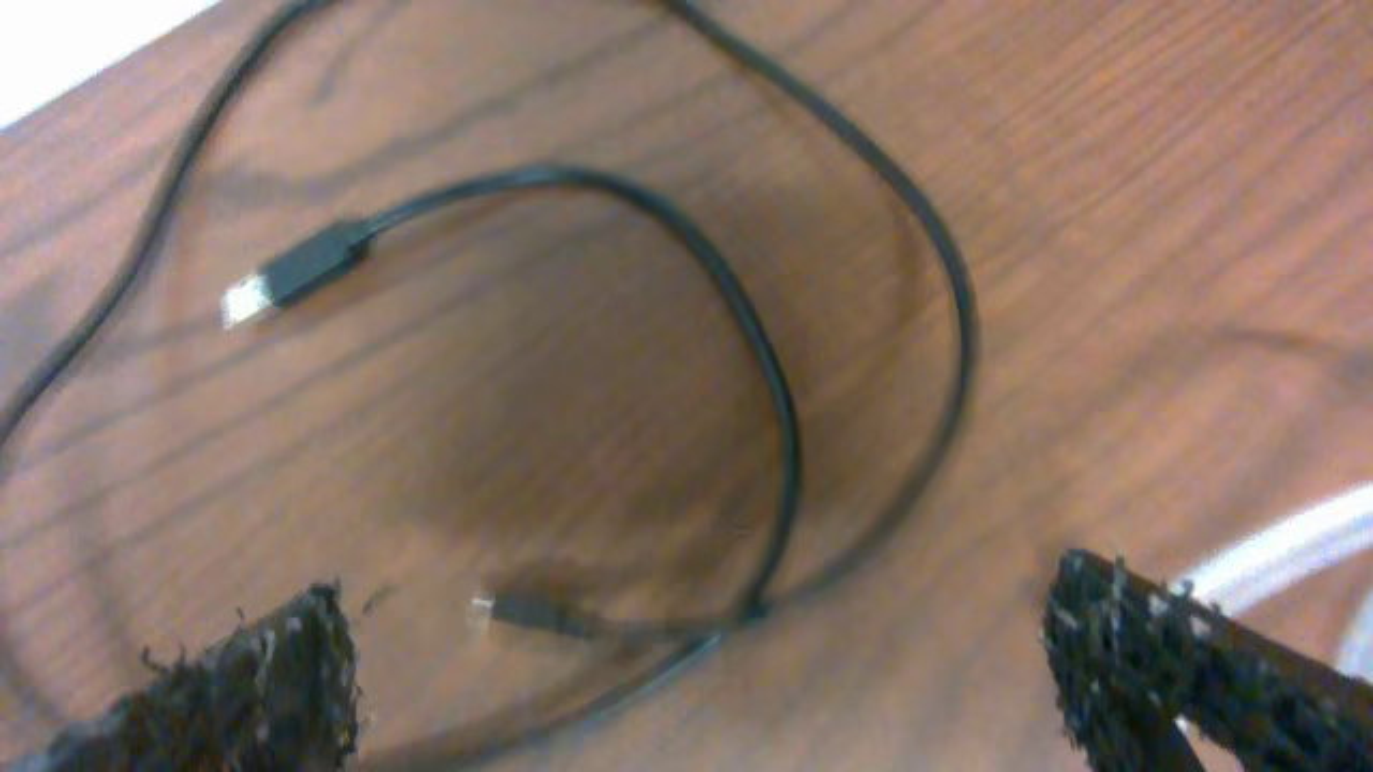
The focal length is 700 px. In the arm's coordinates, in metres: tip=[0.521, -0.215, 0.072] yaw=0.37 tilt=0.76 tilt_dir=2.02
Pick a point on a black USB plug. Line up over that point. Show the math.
Black USB plug: at (316, 260)
Where the gripper would land: (704, 632)
Offset right in the picture ≈ -0.113 m
Offset up in the picture ≈ 0.101 m
Picture right, in the arm's axes = (cos(yaw), sin(yaw)) = (cos(0.37), sin(0.37)) = (0.932, 0.362)
Picture up, in the arm's axes = (-sin(yaw), cos(yaw)) = (-0.362, 0.932)
Move = offset right · picture right + offset up · picture up = -0.113 · (0.932, 0.362) + 0.101 · (-0.362, 0.932) = (-0.142, 0.053) m
New position = tip + move = (0.521, -0.215) + (-0.142, 0.053) = (0.379, -0.162) m
Distance to move = √((-0.142)² + 0.053²) = 0.152 m
Lined up to begin with (within 0.02 m)? 0.152 ≥ 0.02, so no
